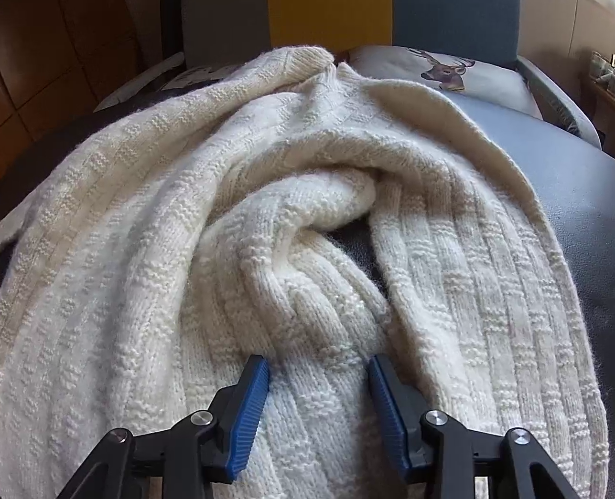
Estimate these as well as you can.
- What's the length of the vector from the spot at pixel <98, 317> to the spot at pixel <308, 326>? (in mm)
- 125 millimetres
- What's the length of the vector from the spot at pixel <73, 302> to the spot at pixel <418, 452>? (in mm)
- 204 millimetres
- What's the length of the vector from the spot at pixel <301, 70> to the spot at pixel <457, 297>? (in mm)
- 272 millimetres
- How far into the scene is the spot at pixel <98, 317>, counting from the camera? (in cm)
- 13.8 centimetres
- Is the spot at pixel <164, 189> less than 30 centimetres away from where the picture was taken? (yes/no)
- Yes
